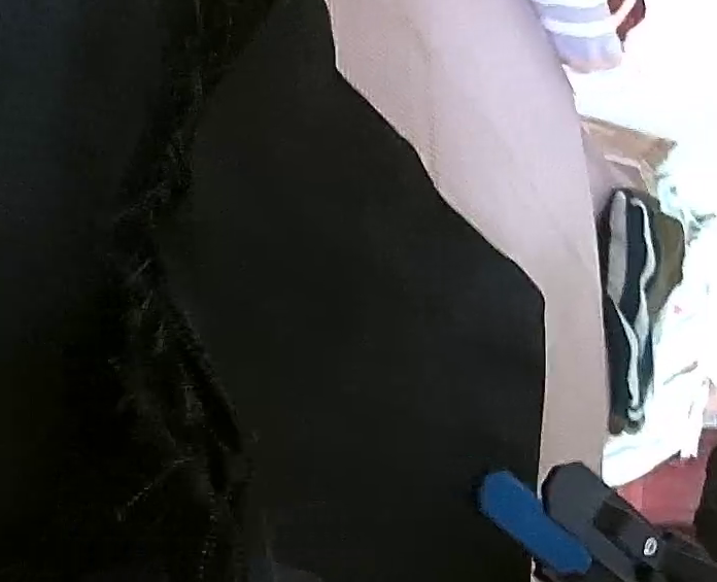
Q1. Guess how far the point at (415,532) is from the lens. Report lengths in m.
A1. 0.198 m.

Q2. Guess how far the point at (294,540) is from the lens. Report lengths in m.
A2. 0.151 m.

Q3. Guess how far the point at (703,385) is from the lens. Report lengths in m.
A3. 1.109 m.

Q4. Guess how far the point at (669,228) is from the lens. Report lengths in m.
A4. 0.934 m.

